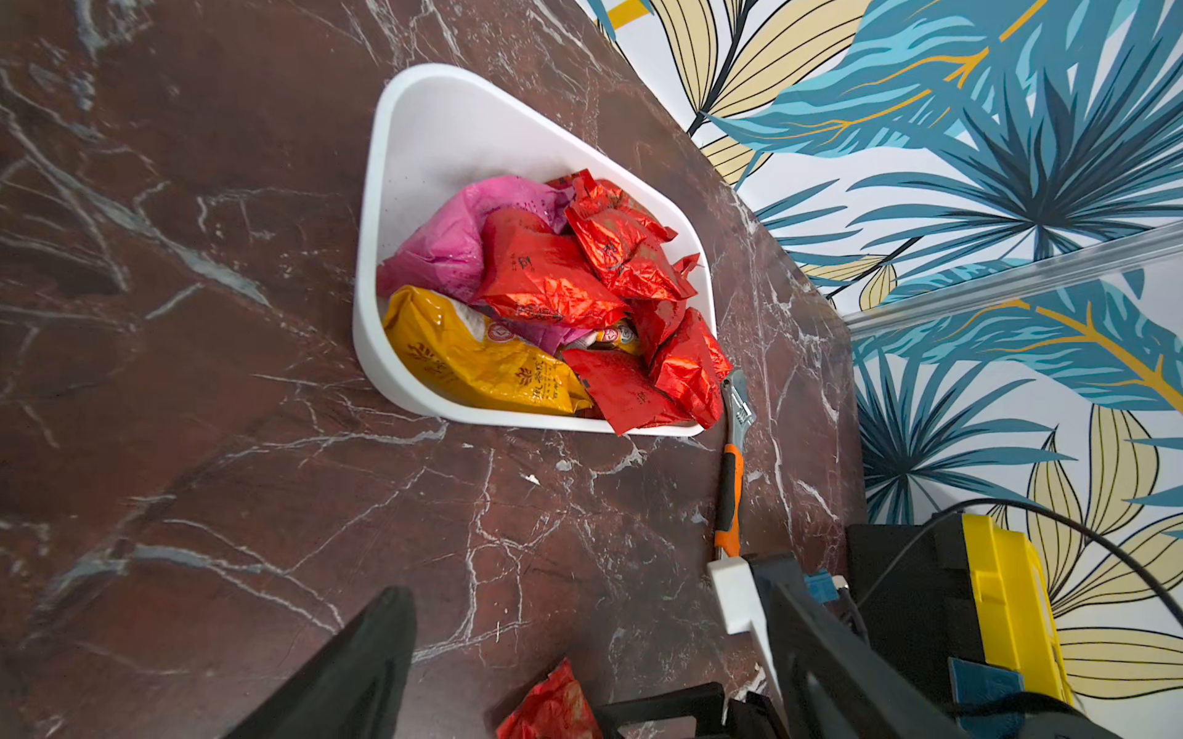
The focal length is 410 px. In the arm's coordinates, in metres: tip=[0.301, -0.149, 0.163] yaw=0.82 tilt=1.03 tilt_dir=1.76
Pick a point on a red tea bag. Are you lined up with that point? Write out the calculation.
Red tea bag: pixel (540, 283)
Going straight down, the gripper lands at: (373, 550)
Offset right in the picture ≈ 0.034 m
Offset up in the picture ≈ 0.114 m
Picture right, in the arm's axes = (cos(yaw), sin(yaw)) = (cos(0.82), sin(0.82)) = (0.682, 0.731)
Picture up, in the arm's axes = (-sin(yaw), cos(yaw)) = (-0.731, 0.682)
Move = offset right × picture right + offset up × picture up = 0.034 × (0.682, 0.731) + 0.114 × (-0.731, 0.682) = (-0.060, 0.103) m
New position = tip + move = (0.301, -0.149) + (-0.060, 0.103) = (0.241, -0.046) m
Length of the move = √((-0.060)² + 0.103²) = 0.119 m
Lined up (within 0.02 m)? 0.119 ≥ 0.02, so no
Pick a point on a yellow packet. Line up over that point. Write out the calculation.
Yellow packet: pixel (458, 350)
Going straight down, the gripper lands at: (373, 550)
Offset right in the picture ≈ 0.007 m
Offset up in the picture ≈ 0.082 m
Picture right, in the arm's axes = (cos(yaw), sin(yaw)) = (cos(0.82), sin(0.82)) = (0.682, 0.731)
Picture up, in the arm's axes = (-sin(yaw), cos(yaw)) = (-0.731, 0.682)
Move = offset right × picture right + offset up × picture up = 0.007 × (0.682, 0.731) + 0.082 × (-0.731, 0.682) = (-0.055, 0.061) m
New position = tip + move = (0.301, -0.149) + (-0.055, 0.061) = (0.246, -0.088) m
Length of the move = √((-0.055)² + 0.061²) = 0.082 m
Lined up before the move (within 0.02 m)? 0.082 ≥ 0.02, so no
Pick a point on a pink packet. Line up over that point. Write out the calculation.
Pink packet: pixel (437, 260)
Going straight down, the gripper lands at: (373, 550)
Offset right in the picture ≈ -0.007 m (measured parallel to the ground, though from here the point appears right of the landing spot)
Offset up in the picture ≈ 0.119 m
Picture right, in the arm's axes = (cos(yaw), sin(yaw)) = (cos(0.82), sin(0.82)) = (0.682, 0.731)
Picture up, in the arm's axes = (-sin(yaw), cos(yaw)) = (-0.731, 0.682)
Move = offset right × picture right + offset up × picture up = -0.007 × (0.682, 0.731) + 0.119 × (-0.731, 0.682) = (-0.092, 0.076) m
New position = tip + move = (0.301, -0.149) + (-0.092, 0.076) = (0.209, -0.073) m
Length of the move = √((-0.092)² + 0.076²) = 0.119 m
Lined up before the move (within 0.02 m)? 0.119 ≥ 0.02, so no
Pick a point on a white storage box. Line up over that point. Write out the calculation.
White storage box: pixel (453, 134)
Going straight down, the gripper lands at: (373, 550)
Offset right in the picture ≈ 0.001 m
Offset up in the picture ≈ 0.200 m
Picture right, in the arm's axes = (cos(yaw), sin(yaw)) = (cos(0.82), sin(0.82)) = (0.682, 0.731)
Picture up, in the arm's axes = (-sin(yaw), cos(yaw)) = (-0.731, 0.682)
Move = offset right × picture right + offset up × picture up = 0.001 × (0.682, 0.731) + 0.200 × (-0.731, 0.682) = (-0.146, 0.137) m
New position = tip + move = (0.301, -0.149) + (-0.146, 0.137) = (0.155, -0.012) m
Length of the move = √((-0.146)² + 0.137²) = 0.200 m
Lined up before the move (within 0.02 m)? 0.200 ≥ 0.02, so no
